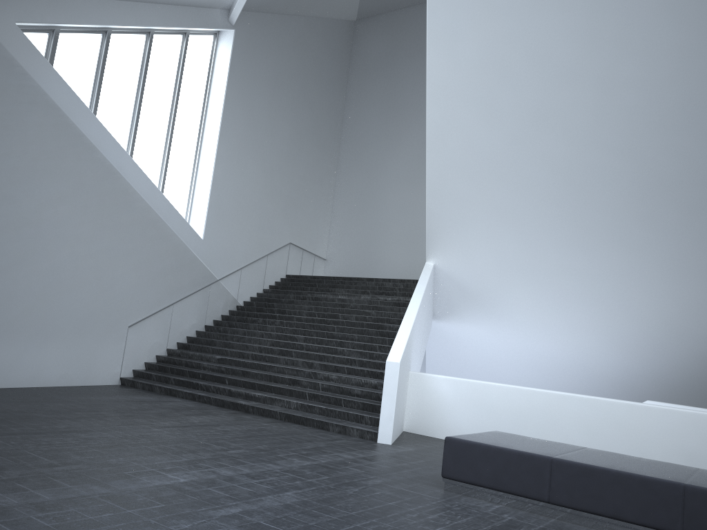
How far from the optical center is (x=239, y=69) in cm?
1707

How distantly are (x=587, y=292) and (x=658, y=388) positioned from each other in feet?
9.16

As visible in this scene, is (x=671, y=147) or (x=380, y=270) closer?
(x=671, y=147)

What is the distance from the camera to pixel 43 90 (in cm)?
1091

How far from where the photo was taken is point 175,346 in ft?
49.6

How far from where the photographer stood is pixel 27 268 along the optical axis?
1086cm

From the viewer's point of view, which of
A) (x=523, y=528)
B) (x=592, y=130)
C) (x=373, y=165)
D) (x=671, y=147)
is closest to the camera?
(x=523, y=528)

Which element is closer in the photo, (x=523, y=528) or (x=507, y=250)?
(x=523, y=528)

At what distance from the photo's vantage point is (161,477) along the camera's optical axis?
18.6 feet

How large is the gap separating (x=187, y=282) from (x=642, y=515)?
12.2 m

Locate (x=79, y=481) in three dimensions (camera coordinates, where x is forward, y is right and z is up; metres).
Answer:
(5.22, -2.34, -1.85)

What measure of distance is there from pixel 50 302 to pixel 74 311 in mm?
636

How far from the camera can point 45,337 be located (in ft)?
37.2

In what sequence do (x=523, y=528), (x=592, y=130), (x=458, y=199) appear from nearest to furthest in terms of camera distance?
(x=523, y=528)
(x=592, y=130)
(x=458, y=199)

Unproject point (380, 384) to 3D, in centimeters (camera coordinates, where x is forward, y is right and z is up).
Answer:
(1125, 50, -219)

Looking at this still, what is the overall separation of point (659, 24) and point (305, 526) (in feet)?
26.4

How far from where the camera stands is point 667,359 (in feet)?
41.2

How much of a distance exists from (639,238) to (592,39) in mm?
3777

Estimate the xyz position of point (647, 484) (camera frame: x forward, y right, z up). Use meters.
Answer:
(5.49, 2.64, -1.97)

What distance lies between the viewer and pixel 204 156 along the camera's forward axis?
16356mm

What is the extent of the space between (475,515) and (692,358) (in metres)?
8.56

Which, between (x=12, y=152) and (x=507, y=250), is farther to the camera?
(x=507, y=250)

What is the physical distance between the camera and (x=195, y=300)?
1583 centimetres
